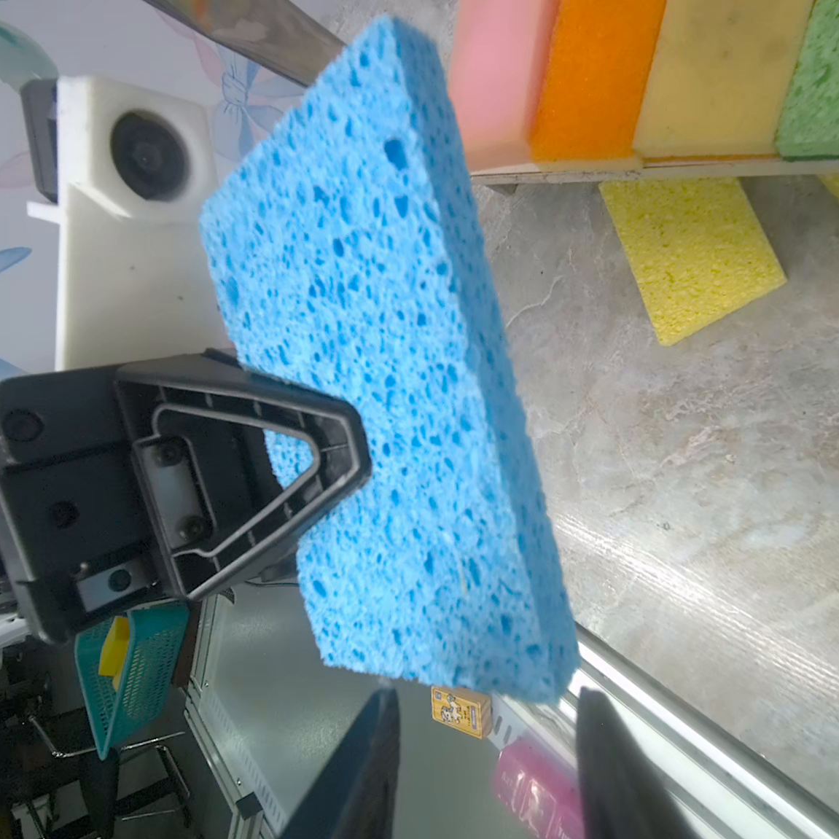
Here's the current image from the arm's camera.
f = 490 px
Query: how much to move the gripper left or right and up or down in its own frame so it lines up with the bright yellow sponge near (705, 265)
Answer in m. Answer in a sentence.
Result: It's 0.130 m right and 0.041 m up in the gripper's frame.
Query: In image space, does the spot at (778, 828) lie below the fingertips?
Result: Yes.
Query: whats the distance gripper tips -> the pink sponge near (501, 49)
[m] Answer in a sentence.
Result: The distance separating the pink sponge near (501, 49) from the fingertips is 0.346 m.
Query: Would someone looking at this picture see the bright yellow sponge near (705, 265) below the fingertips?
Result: No.
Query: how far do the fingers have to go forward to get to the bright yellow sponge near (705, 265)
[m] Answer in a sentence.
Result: The approach-axis offset between the TCP and the bright yellow sponge near (705, 265) is 0.256 m.
